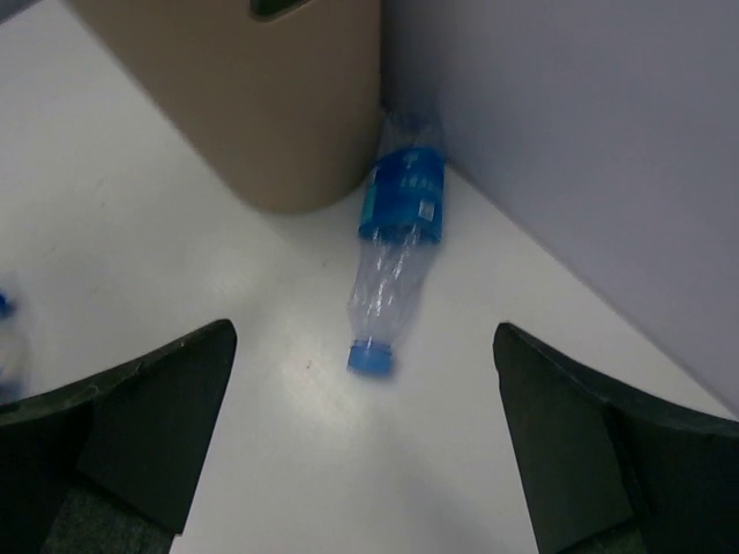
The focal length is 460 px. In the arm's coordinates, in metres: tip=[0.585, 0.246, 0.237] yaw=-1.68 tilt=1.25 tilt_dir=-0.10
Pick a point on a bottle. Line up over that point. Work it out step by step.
Bottle: pixel (401, 222)
Going straight down, the gripper lands at: (383, 402)
Gap right in the picture ≈ 0.015 m
Gap up in the picture ≈ 0.126 m
Picture right, in the arm's axes = (cos(yaw), sin(yaw)) = (cos(-1.68), sin(-1.68)) = (-0.109, -0.994)
Picture up, in the arm's axes = (-sin(yaw), cos(yaw)) = (0.994, -0.109)
Move = gap right × picture right + gap up × picture up = 0.015 × (-0.109, -0.994) + 0.126 × (0.994, -0.109) = (0.124, -0.029) m
Goal = tip + move = (0.585, 0.246) + (0.124, -0.029) = (0.709, 0.217) m
Distance to move = √(0.124² + (-0.029)²) = 0.127 m
Lined up before moving (within 0.02 m)? 0.127 ≥ 0.02, so no
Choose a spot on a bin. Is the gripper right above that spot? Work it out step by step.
Bin: pixel (273, 95)
Going straight down, the gripper lands at: (383, 402)
Gap right in the picture ≈ -0.058 m
Gap up in the picture ≈ 0.150 m
Picture right, in the arm's axes = (cos(yaw), sin(yaw)) = (cos(-1.68), sin(-1.68)) = (-0.109, -0.994)
Picture up, in the arm's axes = (-sin(yaw), cos(yaw)) = (0.994, -0.109)
Move = gap right × picture right + gap up × picture up = -0.058 × (-0.109, -0.994) + 0.150 × (0.994, -0.109) = (0.155, 0.041) m
Goal = tip + move = (0.585, 0.246) + (0.155, 0.041) = (0.740, 0.287) m
Distance to move = √(0.155² + 0.041²) = 0.160 m
Lined up (within 0.02 m)? 0.160 ≥ 0.02, so no
